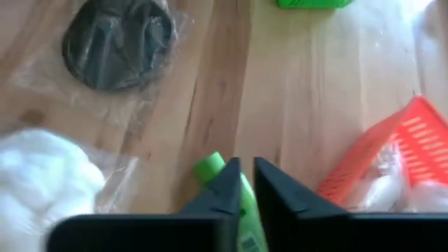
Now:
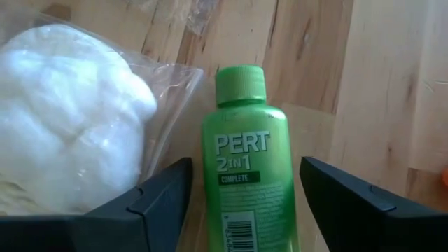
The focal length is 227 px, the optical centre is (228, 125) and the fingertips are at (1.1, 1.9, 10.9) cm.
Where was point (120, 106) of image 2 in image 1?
[79, 187]
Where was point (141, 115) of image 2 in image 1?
[94, 191]
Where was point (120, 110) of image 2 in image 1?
[79, 189]
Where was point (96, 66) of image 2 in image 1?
[63, 160]
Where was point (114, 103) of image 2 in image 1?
[75, 185]
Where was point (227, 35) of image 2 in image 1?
[156, 133]
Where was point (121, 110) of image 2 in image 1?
[80, 189]
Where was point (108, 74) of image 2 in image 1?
[72, 166]
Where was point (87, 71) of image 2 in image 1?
[57, 165]
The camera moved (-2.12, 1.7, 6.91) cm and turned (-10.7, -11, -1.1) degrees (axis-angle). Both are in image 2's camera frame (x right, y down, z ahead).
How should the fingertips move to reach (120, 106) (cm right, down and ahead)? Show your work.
Match in image 1: (79, 187)
Lens distortion: small
With the camera's turn undone = (79, 187) rotated by (10.7, 11, 1.1) degrees = (138, 137)
Shift in y = 137 - 106 = 31 px
Pixels from centre = 137 - 125 = 12 px
Depth = (focal length * move down - pixels from centre * move ahead) / shift = (227 * 1.7 - 12 * 6.91) / 31 = (385.9 - 82.92) / 31 = 302.98 / 31 = 9.8 cm
Right of the camera = (x - centre x) * depth / focal length = (120 - 228) * 9.8 / 227 = -4.7 cm
Down from the camera = (y - centre y) * depth / focal length = (106 - 125) * 9.8 / 227 = -0.8 cm
Offset = (right, down, depth) - fingertips = (-4.7, -0.8, 9.8) - (1.1, 1.9, 10.9) = (-5.8, -2.7, -1.1) cm
Is that point where the fingertips would close? no
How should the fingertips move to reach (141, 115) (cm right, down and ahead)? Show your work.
Match in image 1: (94, 191)
Lens distortion: small
With the camera's turn undone = (94, 191) rotated by (10.7, 11, 1.1) degrees = (150, 141)
Shift in y = 141 - 115 = 26 px
Pixels from centre = 141 - 125 = 16 px
Depth = (focal length * move down - pixels from centre * move ahead) / shift = (227 * 1.7 - 16 * 6.91) / 26 = (385.9 - 110.56) / 26 = 275.34 / 26 = 10.6 cm
Right of the camera = (x - centre x) * depth / focal length = (141 - 228) * 10.6 / 227 = -4.1 cm
Down from the camera = (y - centre y) * depth / focal length = (115 - 125) * 10.6 / 227 = -0.5 cm
Offset = (right, down, depth) - fingertips = (-4.1, -0.5, 10.6) - (1.1, 1.9, 10.9) = (-5.2, -2.4, -0.3) cm
Is that point where the fingertips would close? no
